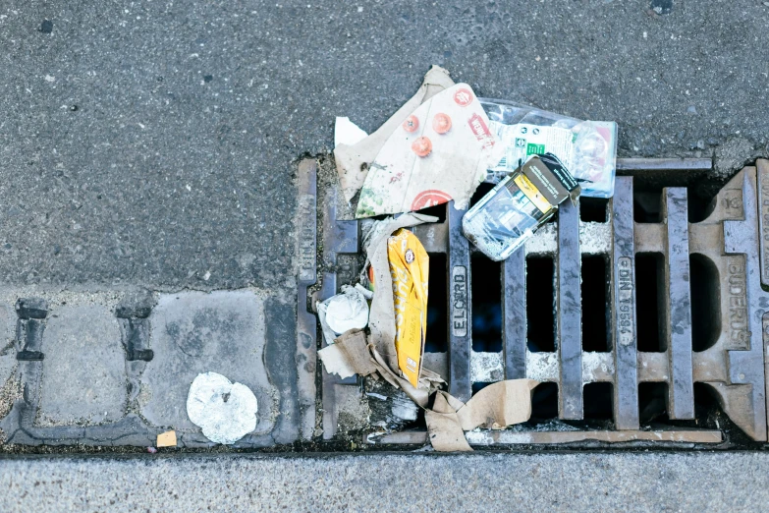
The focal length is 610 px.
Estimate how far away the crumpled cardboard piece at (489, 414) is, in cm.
202.1
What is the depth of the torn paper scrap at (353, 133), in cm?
216.2
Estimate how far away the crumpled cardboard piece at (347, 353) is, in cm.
201.4
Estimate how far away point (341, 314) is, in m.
2.025
